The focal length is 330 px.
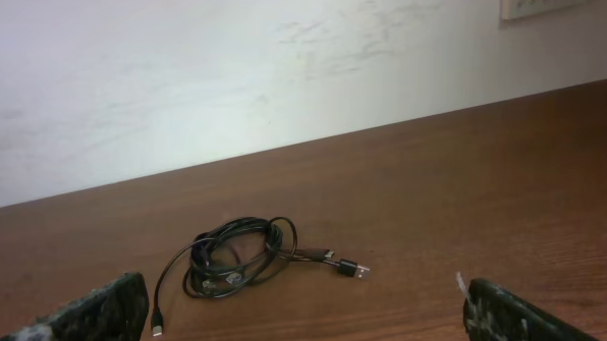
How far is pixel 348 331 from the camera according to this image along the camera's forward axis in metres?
0.272

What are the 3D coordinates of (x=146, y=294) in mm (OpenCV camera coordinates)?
(-46, 36, 96)

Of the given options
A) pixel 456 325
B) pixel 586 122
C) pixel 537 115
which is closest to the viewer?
pixel 456 325

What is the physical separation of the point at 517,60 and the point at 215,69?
533 mm

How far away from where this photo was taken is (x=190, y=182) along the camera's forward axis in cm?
59.4

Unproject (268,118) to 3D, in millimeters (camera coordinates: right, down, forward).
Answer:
(-65, -97, 621)

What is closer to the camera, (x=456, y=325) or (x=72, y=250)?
(x=456, y=325)

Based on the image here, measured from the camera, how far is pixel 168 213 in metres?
0.514

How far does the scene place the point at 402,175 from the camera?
46.0cm

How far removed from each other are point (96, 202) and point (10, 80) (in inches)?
9.98

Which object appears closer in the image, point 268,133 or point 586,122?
point 586,122

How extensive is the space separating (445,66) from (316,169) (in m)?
0.297

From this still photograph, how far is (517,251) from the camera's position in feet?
0.992

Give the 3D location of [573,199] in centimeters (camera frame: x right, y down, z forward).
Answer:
(28.9, 3.0, 34.5)

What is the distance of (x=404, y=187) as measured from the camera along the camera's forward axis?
1.422 feet

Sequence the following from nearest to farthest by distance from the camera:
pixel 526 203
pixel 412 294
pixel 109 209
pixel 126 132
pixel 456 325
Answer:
pixel 456 325 < pixel 412 294 < pixel 526 203 < pixel 109 209 < pixel 126 132

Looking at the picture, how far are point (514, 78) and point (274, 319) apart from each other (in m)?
0.584

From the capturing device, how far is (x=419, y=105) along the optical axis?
61.1 cm

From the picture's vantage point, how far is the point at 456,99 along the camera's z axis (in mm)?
606

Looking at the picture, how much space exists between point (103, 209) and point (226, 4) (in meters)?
0.408

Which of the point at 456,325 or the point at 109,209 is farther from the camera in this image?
the point at 109,209

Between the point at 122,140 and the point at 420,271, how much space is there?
0.583m

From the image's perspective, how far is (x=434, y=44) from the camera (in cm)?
56.0
